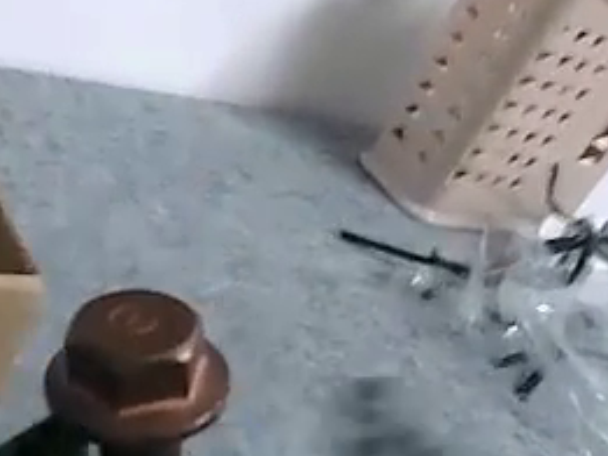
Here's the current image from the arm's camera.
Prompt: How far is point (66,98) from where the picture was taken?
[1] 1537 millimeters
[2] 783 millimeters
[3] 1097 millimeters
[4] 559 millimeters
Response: [4]

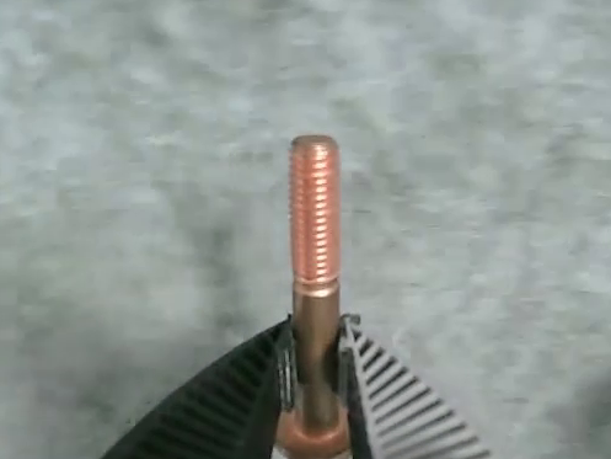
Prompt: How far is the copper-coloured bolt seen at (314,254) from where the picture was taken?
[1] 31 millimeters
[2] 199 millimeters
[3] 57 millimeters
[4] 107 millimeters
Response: [4]

